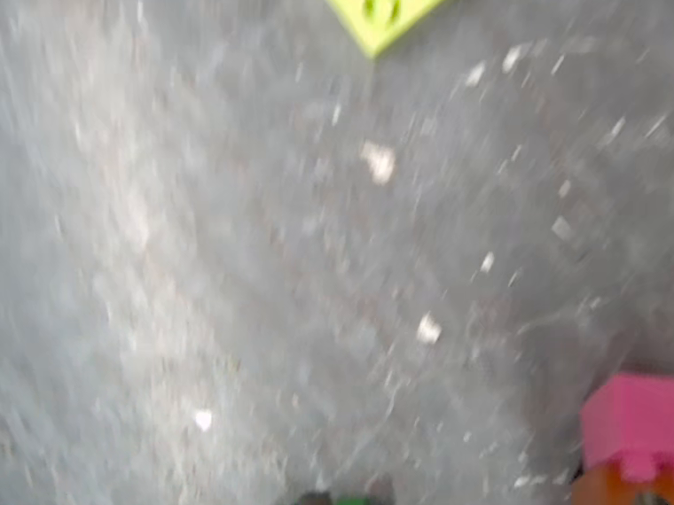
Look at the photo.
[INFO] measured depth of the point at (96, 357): 205 millimeters
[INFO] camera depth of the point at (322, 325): 195 millimeters
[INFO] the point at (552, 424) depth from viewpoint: 193 millimeters
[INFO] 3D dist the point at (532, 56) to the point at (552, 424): 113 millimeters
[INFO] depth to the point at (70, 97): 192 millimeters
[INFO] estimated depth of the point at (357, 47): 179 millimeters
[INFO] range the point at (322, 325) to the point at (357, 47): 80 millimeters
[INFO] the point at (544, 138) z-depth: 177 millimeters
